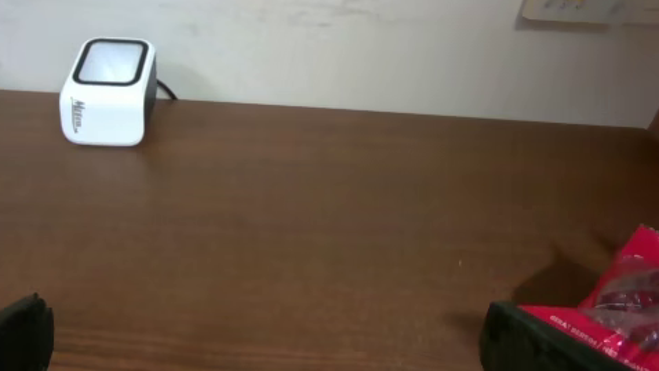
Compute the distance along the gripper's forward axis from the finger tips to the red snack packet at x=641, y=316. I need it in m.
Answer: About 0.111 m
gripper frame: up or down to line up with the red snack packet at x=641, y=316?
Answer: Down
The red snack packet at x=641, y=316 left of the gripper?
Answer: No
